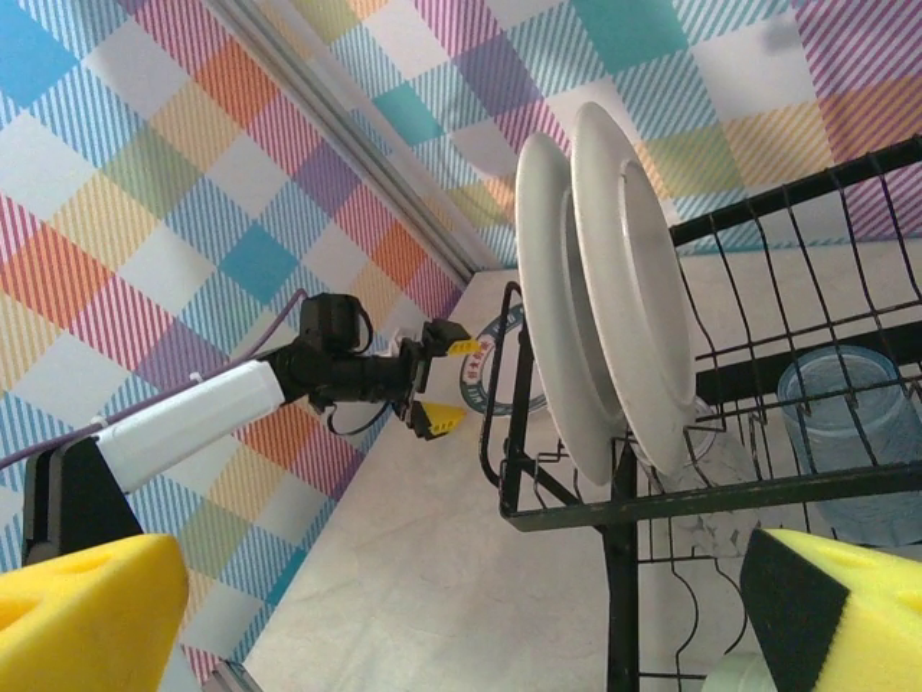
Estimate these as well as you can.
**Question:** Which side of centre would the translucent grey-blue tumbler appear on in a copy of this photo wrongly mirrored left-to-right twice, left or right?
**Answer:** right

**Question:** If the translucent grey-blue tumbler must leave the photo by the nearest side, which way does it travel, left or right?
**Answer:** right

